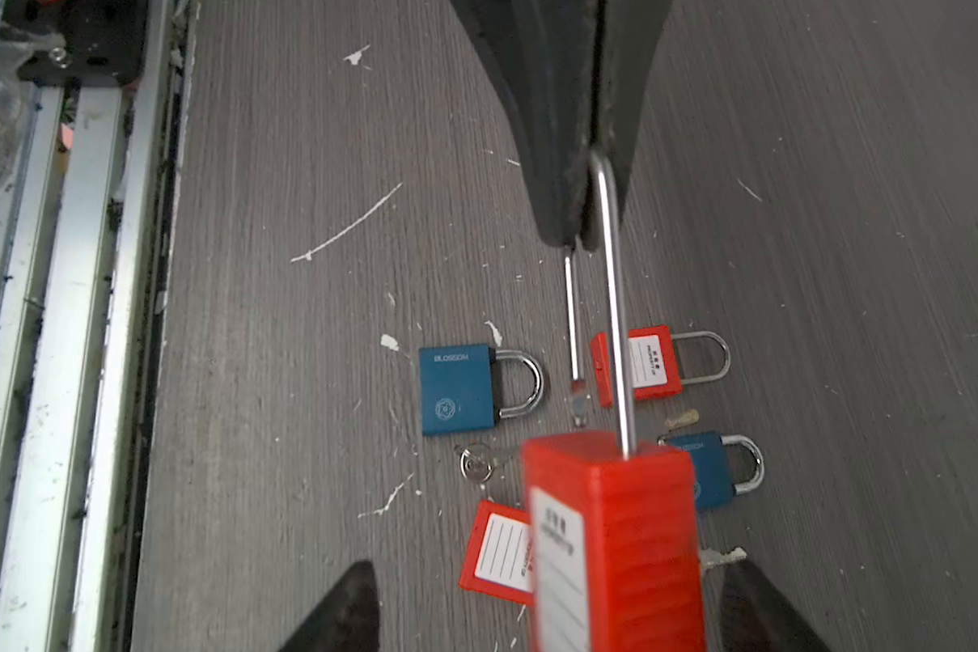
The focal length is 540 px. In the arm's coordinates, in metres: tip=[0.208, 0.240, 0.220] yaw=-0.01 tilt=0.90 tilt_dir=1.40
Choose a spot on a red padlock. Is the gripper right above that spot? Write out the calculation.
Red padlock: at (652, 343)
Going straight down, the gripper lands at: (549, 586)
Error right in the picture ≈ 0.099 m
Error up in the picture ≈ 0.103 m
Picture right, in the arm's axes = (cos(yaw), sin(yaw)) = (cos(-0.01), sin(-0.01)) = (1.000, -0.010)
Picture up, in the arm's axes = (-sin(yaw), cos(yaw)) = (0.010, 1.000)
Move = error right × picture right + error up × picture up = 0.099 × (1.000, -0.010) + 0.103 × (0.010, 1.000) = (0.100, 0.102) m
Goal = tip + move = (0.208, 0.240) + (0.100, 0.102) = (0.308, 0.342) m
Distance to move = √(0.100² + 0.102²) = 0.143 m
Lined up (within 0.02 m)? 0.143 ≥ 0.02, so no
